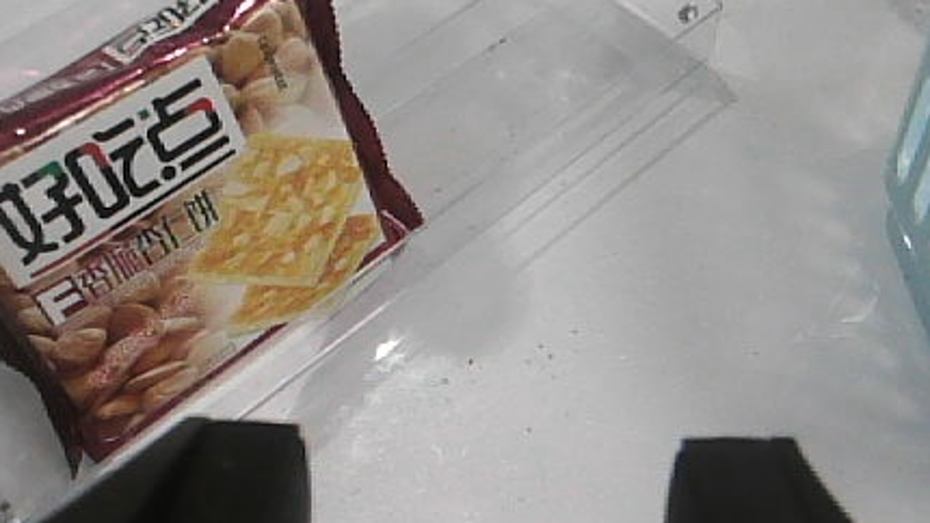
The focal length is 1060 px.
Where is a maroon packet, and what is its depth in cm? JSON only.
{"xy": [137, 217], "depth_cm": 31.9}
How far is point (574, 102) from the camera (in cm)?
47.4
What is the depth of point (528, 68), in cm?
48.7
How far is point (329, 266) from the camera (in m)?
0.382
